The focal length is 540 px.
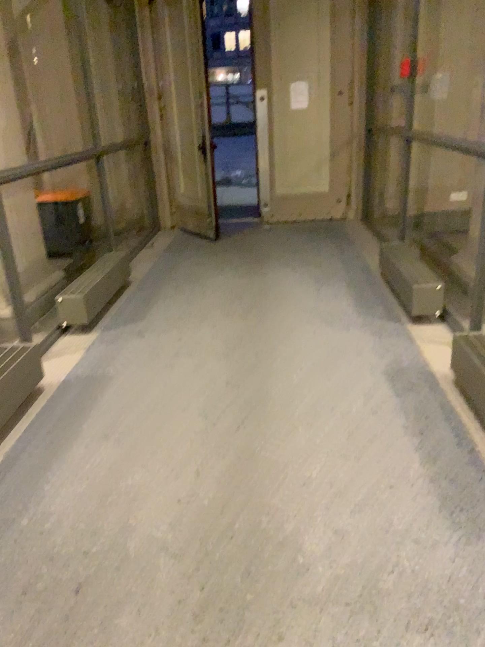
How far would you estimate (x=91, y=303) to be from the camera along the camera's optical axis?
3.80m

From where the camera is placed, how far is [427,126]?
458cm

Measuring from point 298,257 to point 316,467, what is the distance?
9.83ft

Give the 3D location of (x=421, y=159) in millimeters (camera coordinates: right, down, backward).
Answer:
(1603, -1396, -4758)

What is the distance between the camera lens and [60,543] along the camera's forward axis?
1.89m

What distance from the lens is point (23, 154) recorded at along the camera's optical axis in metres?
3.94

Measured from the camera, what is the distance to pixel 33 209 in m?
3.36

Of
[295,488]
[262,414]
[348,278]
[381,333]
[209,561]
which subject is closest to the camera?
[209,561]

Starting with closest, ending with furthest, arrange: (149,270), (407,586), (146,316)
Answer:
(407,586) < (146,316) < (149,270)

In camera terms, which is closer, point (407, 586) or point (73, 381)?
point (407, 586)

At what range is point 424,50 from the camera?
4414mm

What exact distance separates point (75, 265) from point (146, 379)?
206 centimetres

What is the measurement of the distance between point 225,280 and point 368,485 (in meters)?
2.65

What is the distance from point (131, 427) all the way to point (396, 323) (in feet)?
6.20

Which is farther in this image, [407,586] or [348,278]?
[348,278]

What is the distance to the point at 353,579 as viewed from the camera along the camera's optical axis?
1.69 meters

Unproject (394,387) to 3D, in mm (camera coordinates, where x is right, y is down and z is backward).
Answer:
(790, 363, -2771)

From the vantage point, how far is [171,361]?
3166 mm

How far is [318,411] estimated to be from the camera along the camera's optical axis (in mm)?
2592

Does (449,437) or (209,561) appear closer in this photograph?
(209,561)

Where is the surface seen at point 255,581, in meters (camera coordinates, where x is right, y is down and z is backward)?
(0.04, 0.84, -1.70)

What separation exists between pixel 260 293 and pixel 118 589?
2.72m

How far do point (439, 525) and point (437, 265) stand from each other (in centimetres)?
225
